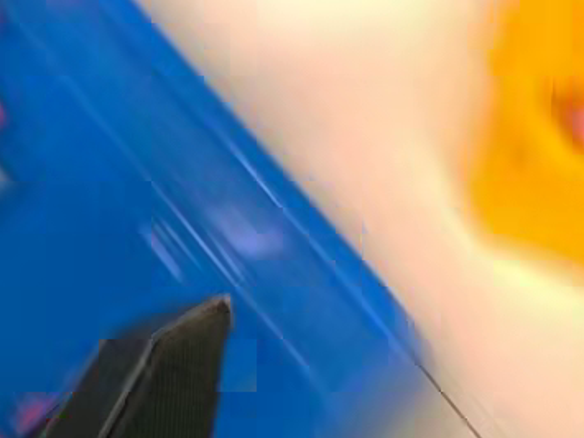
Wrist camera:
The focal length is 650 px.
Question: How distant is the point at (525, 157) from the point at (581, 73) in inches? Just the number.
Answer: 4.3

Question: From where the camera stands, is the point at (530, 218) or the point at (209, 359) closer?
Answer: point at (209, 359)

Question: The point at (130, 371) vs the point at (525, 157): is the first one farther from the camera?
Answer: Nope

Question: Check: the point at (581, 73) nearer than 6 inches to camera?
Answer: Nope

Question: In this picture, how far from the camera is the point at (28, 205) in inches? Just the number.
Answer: 9.6

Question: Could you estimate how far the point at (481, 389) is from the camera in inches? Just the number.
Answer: 10.1

